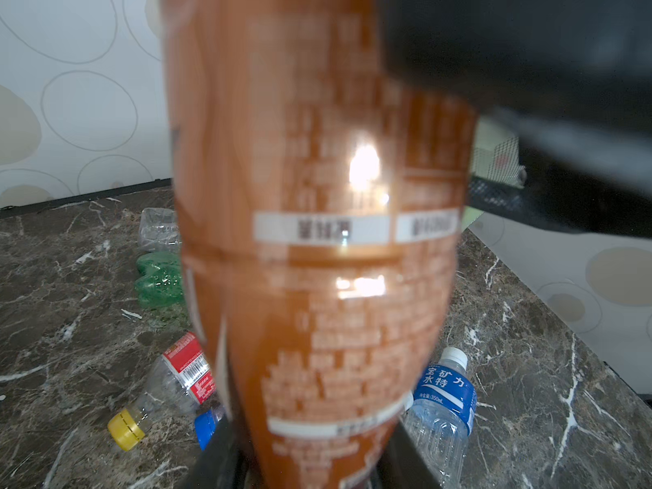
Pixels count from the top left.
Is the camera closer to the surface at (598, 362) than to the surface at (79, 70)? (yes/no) no
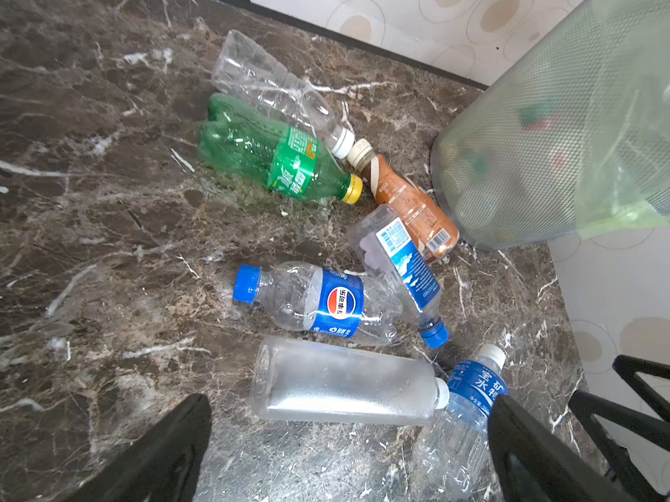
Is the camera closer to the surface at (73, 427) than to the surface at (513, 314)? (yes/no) yes
